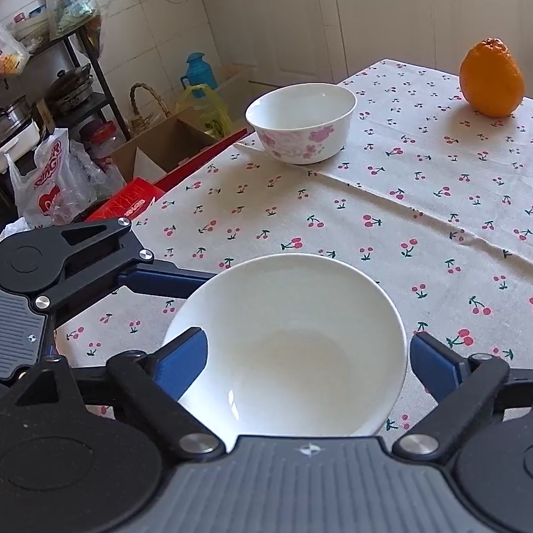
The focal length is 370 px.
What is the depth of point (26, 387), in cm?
6.4
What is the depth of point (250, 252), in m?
0.303
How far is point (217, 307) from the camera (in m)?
0.176
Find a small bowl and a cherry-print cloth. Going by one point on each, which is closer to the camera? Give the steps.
Small bowl: pixel (321, 128), depth ~ 31.9 cm
Cherry-print cloth: pixel (487, 227), depth ~ 28.0 cm
Depths: 28.0 < 31.9
Answer: cherry-print cloth
